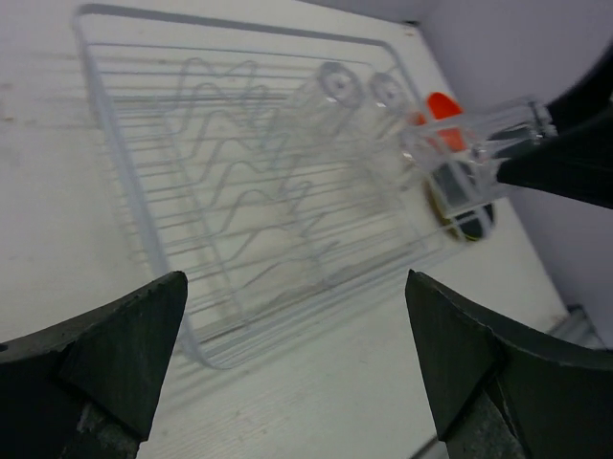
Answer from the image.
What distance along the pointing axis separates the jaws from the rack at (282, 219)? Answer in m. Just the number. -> 0.233
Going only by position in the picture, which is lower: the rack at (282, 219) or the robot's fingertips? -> the robot's fingertips
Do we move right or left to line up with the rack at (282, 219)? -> left
